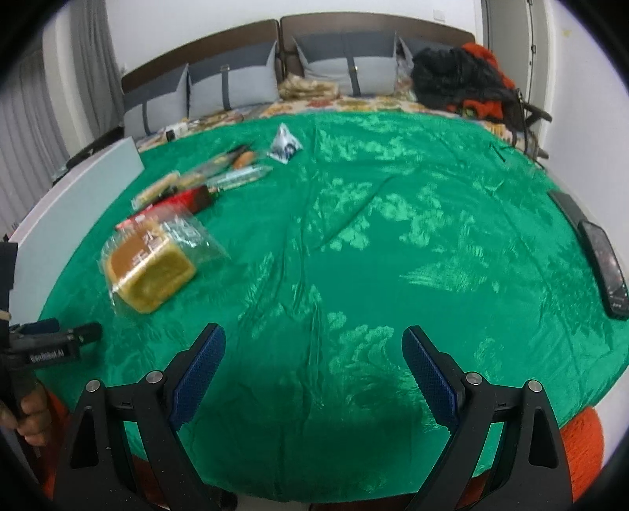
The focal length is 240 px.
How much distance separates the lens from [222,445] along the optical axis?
110 mm

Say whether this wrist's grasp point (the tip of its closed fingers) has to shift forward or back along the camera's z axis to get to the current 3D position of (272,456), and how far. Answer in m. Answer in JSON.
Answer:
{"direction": "back", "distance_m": 0.023}

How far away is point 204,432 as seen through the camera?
115 millimetres

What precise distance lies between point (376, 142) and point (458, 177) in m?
0.160

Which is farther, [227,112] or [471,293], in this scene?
[227,112]

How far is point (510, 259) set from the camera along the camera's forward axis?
0.183m

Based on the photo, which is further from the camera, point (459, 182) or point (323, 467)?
point (459, 182)

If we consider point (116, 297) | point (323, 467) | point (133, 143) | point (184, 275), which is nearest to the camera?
point (323, 467)

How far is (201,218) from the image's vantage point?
0.271 m

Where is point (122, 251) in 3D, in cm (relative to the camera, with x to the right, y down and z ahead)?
(-16.6, -0.8, 16.7)

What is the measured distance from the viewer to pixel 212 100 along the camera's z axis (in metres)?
1.076

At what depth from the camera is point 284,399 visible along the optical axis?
0.132 meters

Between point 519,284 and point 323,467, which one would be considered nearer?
point 323,467

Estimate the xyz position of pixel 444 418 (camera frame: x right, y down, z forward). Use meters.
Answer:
(0.045, 0.054, 0.060)

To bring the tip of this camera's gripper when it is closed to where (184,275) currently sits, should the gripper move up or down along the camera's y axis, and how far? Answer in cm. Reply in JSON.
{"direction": "up", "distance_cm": 2.3}

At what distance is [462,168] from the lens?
307 mm

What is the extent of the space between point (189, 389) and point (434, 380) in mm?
89

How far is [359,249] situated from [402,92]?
4.155ft

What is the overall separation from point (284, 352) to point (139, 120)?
176.7 cm

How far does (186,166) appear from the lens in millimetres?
411

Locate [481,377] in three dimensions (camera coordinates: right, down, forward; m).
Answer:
(0.061, 0.042, 0.064)

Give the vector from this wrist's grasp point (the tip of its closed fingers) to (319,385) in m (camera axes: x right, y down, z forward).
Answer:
(0.004, 0.041, 0.008)

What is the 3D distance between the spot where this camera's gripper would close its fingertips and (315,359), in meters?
0.035

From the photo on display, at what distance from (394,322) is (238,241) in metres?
0.163

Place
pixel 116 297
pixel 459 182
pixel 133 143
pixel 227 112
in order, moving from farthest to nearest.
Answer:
pixel 227 112 → pixel 133 143 → pixel 459 182 → pixel 116 297

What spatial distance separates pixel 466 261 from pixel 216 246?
8.82 inches

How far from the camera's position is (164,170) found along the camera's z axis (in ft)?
1.412
